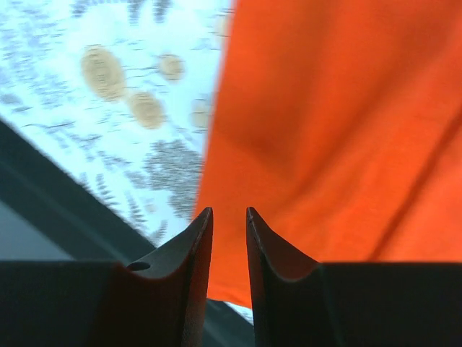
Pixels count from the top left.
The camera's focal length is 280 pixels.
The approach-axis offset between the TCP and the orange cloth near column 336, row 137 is two inches.
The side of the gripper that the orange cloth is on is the right.
